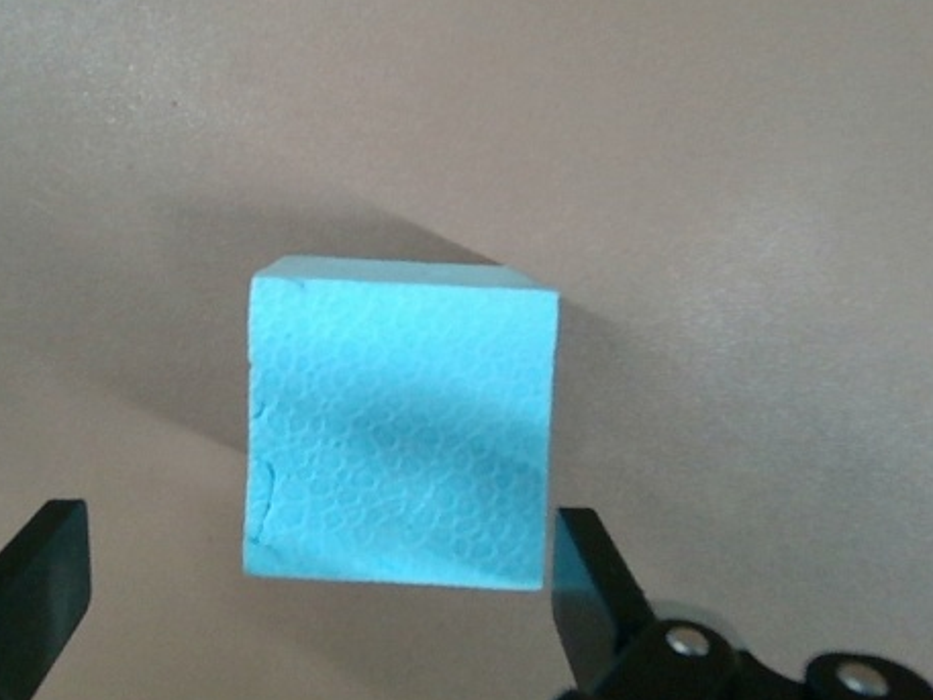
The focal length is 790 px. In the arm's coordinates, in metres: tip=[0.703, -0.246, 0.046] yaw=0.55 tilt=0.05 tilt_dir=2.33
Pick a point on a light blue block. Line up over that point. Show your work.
Light blue block: at (405, 429)
Where the gripper would land: (322, 546)
Gap right in the image ≈ 0.018 m
Gap up in the image ≈ 0.028 m
Image right, in the arm's axes = (cos(yaw), sin(yaw)) = (cos(0.55), sin(0.55)) = (0.853, 0.523)
Image up, in the arm's axes = (-sin(yaw), cos(yaw)) = (-0.523, 0.853)
Move = gap right × image right + gap up × image up = 0.018 × (0.853, 0.523) + 0.028 × (-0.523, 0.853) = (0.001, 0.033) m
New position = tip + move = (0.703, -0.246) + (0.001, 0.033) = (0.704, -0.213) m
Length of the move = √(0.001² + 0.033²) = 0.033 m
Lined up before moving (within 0.02 m)? 0.033 ≥ 0.02, so no
